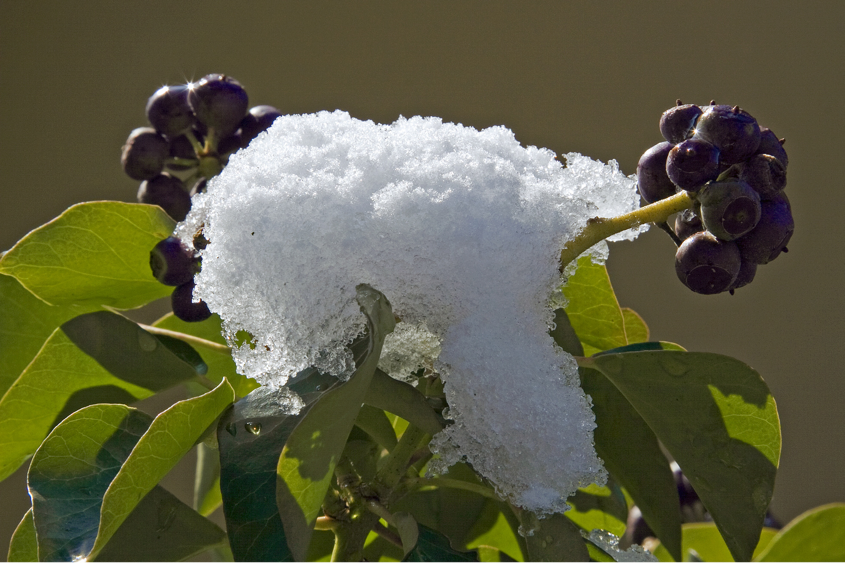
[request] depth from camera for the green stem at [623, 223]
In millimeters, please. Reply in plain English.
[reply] Somewhere near 114 millimetres.
